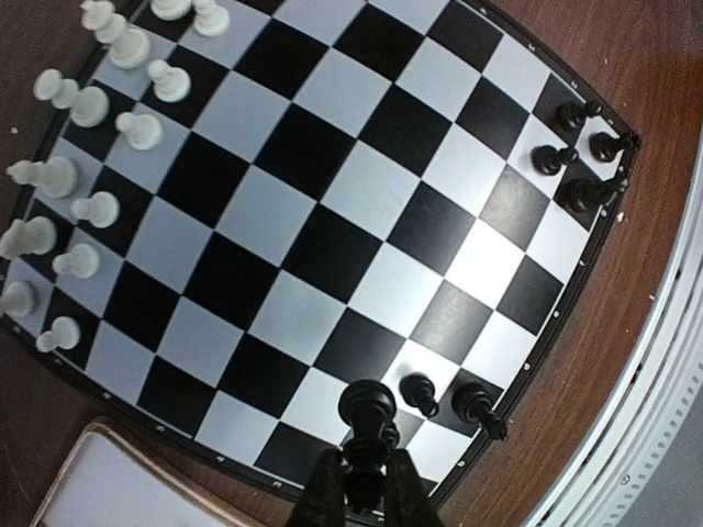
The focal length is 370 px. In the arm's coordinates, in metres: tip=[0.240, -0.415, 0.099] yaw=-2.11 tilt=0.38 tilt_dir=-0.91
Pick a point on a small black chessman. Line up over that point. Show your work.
Small black chessman: at (357, 482)
Spot straight below the gripper: (365, 465)
Gap right in the image ≈ -0.004 m
Gap up in the image ≈ 0.002 m
Image right, in the arm's axes = (cos(yaw), sin(yaw)) = (cos(-2.11), sin(-2.11)) = (-0.513, -0.858)
Image up, in the arm's axes = (-sin(yaw), cos(yaw)) = (0.858, -0.513)
Move = gap right × image right + gap up × image up = -0.004 × (-0.513, -0.858) + 0.002 × (0.858, -0.513) = (0.004, 0.002) m
New position = tip + move = (0.240, -0.415) + (0.004, 0.002) = (0.244, -0.413) m
Distance to move = √(0.004² + 0.002²) = 0.004 m
Already lined up (within 0.02 m)? 0.004 < 0.02, so yes
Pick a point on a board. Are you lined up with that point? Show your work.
Board: at (341, 219)
Spot straight below the gripper: (365, 465)
Gap right in the image ≈ -0.001 m
Gap up in the image ≈ 0.072 m
Image right, in the arm's axes = (cos(yaw), sin(yaw)) = (cos(-2.11), sin(-2.11)) = (-0.513, -0.858)
Image up, in the arm's axes = (-sin(yaw), cos(yaw)) = (0.858, -0.513)
Move = gap right × image right + gap up × image up = -0.001 × (-0.513, -0.858) + 0.072 × (0.858, -0.513) = (0.062, -0.036) m
New position = tip + move = (0.240, -0.415) + (0.062, -0.036) = (0.302, -0.451) m
Distance to move = √(0.062² + (-0.036)²) = 0.072 m
Lined up (within 0.02 m)? 0.072 ≥ 0.02, so no
